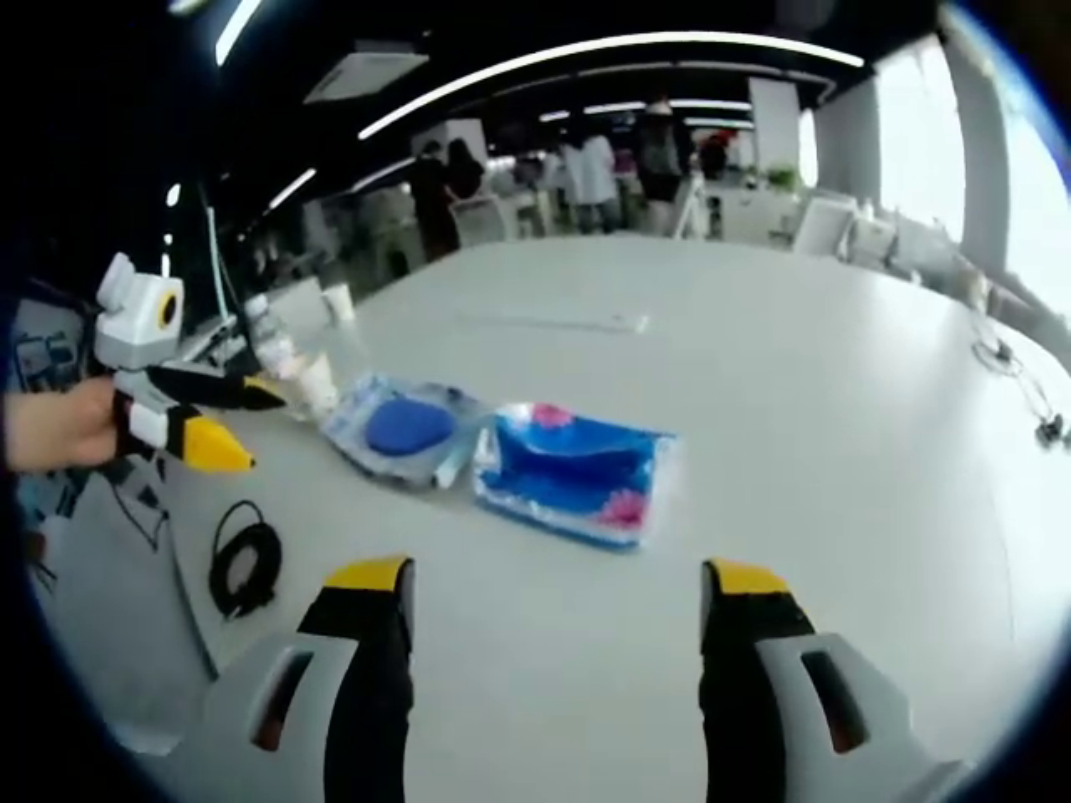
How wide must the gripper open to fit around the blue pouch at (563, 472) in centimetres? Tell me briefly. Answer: The width of the blue pouch at (563, 472) is 13.2 centimetres.
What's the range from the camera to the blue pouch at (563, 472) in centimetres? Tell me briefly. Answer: The distance from the camera to the blue pouch at (563, 472) is 25.3 centimetres.
